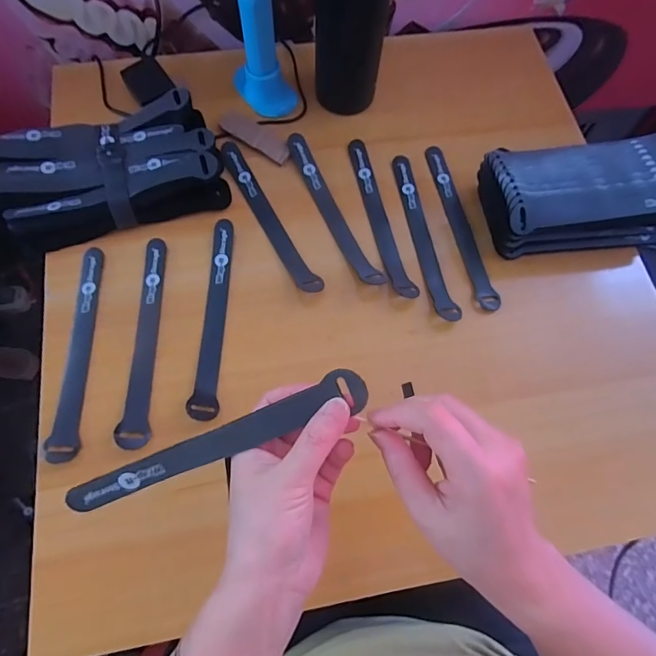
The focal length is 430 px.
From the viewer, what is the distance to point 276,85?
19.81 inches

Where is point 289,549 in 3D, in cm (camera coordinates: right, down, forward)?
(-2.0, 11.7, 22.7)

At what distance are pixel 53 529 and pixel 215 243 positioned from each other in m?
0.280

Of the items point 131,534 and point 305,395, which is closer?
point 305,395

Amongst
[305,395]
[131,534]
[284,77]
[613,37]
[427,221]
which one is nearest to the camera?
[305,395]

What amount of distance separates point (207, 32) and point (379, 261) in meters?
0.401

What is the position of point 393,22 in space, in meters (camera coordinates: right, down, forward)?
(0.090, -0.420, 0.590)

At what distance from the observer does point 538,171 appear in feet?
1.371

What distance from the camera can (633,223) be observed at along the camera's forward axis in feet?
1.454

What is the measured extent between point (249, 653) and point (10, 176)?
0.449 m

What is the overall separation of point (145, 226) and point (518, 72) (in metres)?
0.534

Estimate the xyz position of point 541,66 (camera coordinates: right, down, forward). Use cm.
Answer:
(29.5, -36.1, 59.4)

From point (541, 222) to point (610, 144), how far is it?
0.138 metres

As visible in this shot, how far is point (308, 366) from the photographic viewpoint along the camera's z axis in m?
0.395

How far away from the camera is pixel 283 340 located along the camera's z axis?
0.404 m

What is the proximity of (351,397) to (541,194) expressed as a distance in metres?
0.292

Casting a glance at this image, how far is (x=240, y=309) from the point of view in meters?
0.412

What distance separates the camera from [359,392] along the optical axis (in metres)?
0.244

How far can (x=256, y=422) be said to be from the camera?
0.256 meters

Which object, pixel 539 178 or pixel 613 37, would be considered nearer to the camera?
pixel 539 178

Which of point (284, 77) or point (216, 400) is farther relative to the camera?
point (284, 77)

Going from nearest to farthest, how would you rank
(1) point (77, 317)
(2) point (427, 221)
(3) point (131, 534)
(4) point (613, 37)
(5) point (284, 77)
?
(3) point (131, 534) < (1) point (77, 317) < (2) point (427, 221) < (5) point (284, 77) < (4) point (613, 37)

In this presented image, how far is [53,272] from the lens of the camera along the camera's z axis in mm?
418
